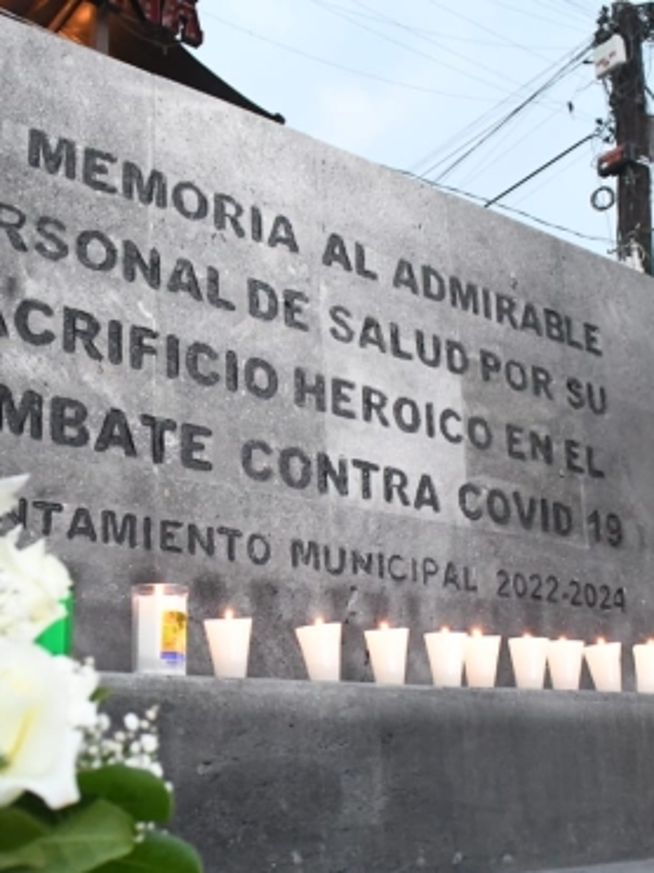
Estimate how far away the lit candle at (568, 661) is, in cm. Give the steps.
Edges: (566, 638), (566, 691)
Actual size ≈ 14.4 cm
Apparent size = 691 - 638 = 53 px
Focal length ≈ 1260 px
Distance = focal length × actual size / apparent size = 1260 × 14.4 / 53 = 342.3 cm
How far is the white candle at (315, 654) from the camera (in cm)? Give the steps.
Edges: (319, 617), (319, 682)
Actual size ≈ 15.4 cm
Apparent size = 682 - 617 = 65 px
Distance = focal length × actual size / apparent size = 1260 × 15.4 / 65 = 298.5 cm
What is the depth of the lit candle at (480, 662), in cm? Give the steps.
Edges: (479, 628), (472, 688)
Actual size ≈ 15.7 cm
Apparent size = √((479 - 472)² + (688 - 628)²) = 60 px
Distance = focal length × actual size / apparent size = 1260 × 15.7 / 60 = 329.7 cm
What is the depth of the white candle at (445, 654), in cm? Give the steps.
Edges: (445, 628), (445, 687)
Actual size ≈ 14.9 cm
Apparent size = 687 - 628 = 59 px
Distance = focal length × actual size / apparent size = 1260 × 14.9 / 59 = 318.2 cm
